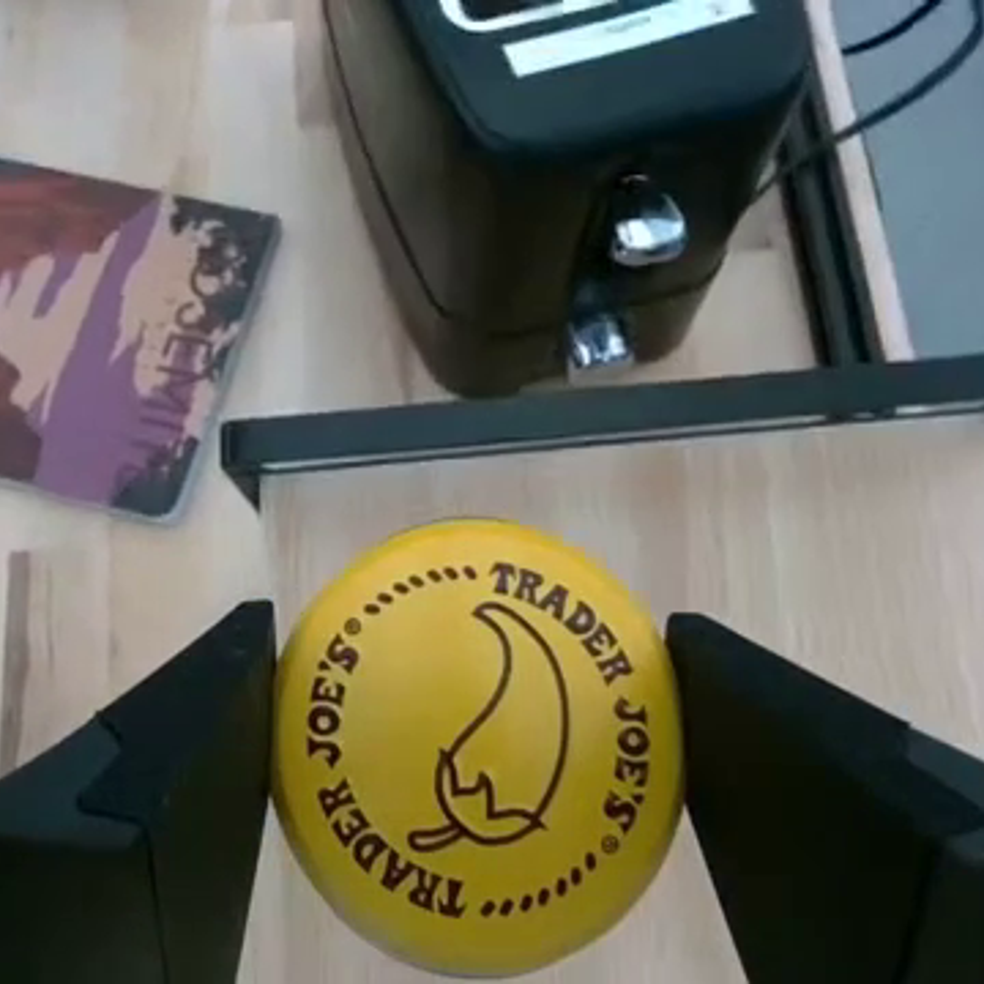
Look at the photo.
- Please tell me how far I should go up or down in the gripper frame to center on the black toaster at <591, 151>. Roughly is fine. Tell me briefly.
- Jog 0.06 m up.
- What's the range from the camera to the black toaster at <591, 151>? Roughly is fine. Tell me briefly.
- Around 0.25 m.
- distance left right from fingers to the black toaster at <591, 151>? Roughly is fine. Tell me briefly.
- That's 0.05 m to the right.
